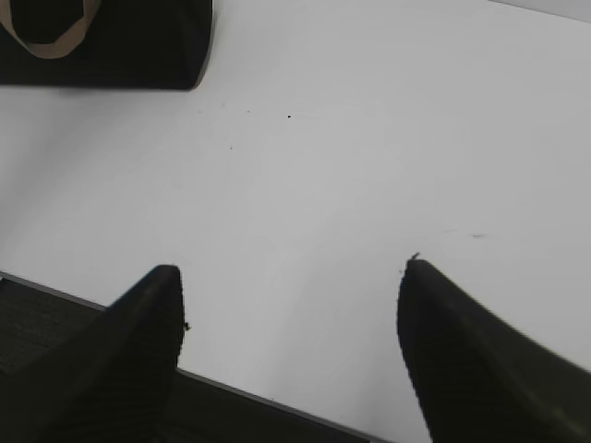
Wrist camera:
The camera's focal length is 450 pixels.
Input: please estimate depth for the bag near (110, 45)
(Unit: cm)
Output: Around 45.6 cm
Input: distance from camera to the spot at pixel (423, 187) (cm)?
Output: Around 42.0 cm
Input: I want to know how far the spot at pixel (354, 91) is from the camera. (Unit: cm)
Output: Around 49.3 cm
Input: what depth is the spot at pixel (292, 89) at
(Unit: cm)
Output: Around 49.2 cm
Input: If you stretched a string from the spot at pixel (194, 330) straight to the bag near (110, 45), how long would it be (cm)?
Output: Around 29.9 cm
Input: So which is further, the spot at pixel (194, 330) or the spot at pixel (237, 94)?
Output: The spot at pixel (237, 94)
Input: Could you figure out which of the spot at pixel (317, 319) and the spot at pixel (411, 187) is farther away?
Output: The spot at pixel (411, 187)
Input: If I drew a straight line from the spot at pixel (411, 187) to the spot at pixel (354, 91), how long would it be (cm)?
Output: Around 13.7 cm
